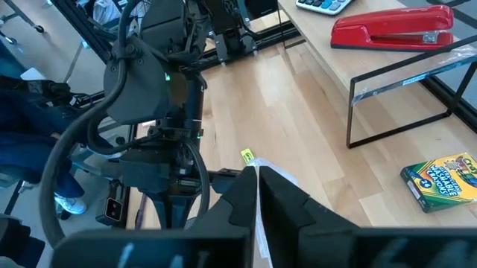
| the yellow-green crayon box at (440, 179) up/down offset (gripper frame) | 5.8 inches down |
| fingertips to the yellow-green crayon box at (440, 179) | 16.6 inches |
